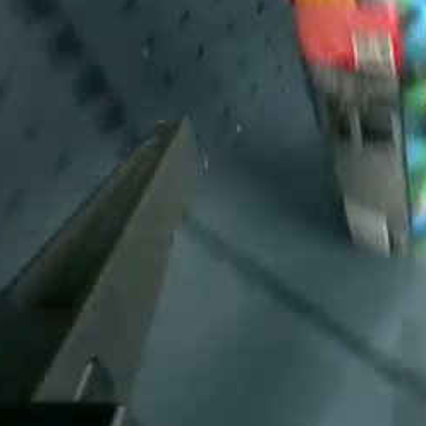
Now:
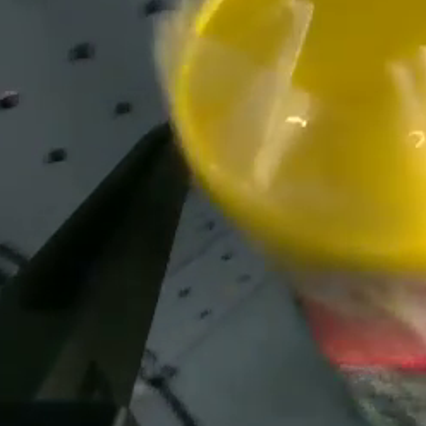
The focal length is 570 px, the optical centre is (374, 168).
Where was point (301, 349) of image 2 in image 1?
[286, 182]
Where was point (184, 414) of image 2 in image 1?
[205, 232]
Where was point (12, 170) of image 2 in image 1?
[98, 19]
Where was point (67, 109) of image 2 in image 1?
out of view
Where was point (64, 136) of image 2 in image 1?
out of view
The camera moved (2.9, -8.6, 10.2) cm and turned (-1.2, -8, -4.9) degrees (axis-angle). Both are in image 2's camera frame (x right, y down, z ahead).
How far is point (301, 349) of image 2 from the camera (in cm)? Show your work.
Same point in image 1: (286, 182)
Lens distortion: small
Corrected for the turn = (286, 182) rotated by (1.2, 8, 4.9) degrees = (366, 166)
Shift in y = 166 − 349 = -183 px
Pixels from centre = 166 − 168 = -2 px
Depth = (focal length × move down − pixels from centre × move ahead) / shift = (570 × (-8.6) − (-2) × 10.2) / (-183) = (-4902 − (-20.4)) / (-183) = -4881.6 / (-183) = 26.7 cm
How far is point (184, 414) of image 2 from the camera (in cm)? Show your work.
Same point in image 1: (205, 232)
Lens distortion: small
Corrected for the turn = (205, 232) rotated by (1.2, 8, 4.9) degrees = (285, 207)
Shift in y = 207 − 414 = -207 px
Pixels from centre = 207 − 168 = 39 px
Depth = (focal length × move down − pixels from centre × move ahead) / shift = (570 × (-8.6) − 39 × 10.2) / (-207) = (-4902 − 397.8) / (-207) = -5299.8 / (-207) = 25.6 cm
